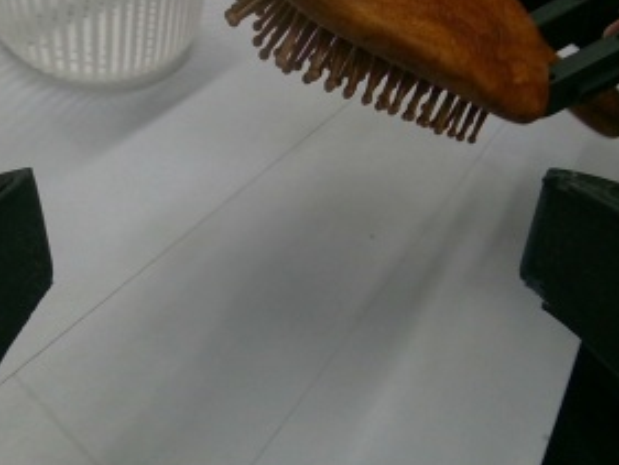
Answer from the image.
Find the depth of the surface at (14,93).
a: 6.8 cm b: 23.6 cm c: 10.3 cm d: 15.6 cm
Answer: b
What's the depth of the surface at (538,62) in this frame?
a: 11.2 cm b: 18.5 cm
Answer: b
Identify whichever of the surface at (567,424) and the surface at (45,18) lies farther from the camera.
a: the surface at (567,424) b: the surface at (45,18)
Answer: a
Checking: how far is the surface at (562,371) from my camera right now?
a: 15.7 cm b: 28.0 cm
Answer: b
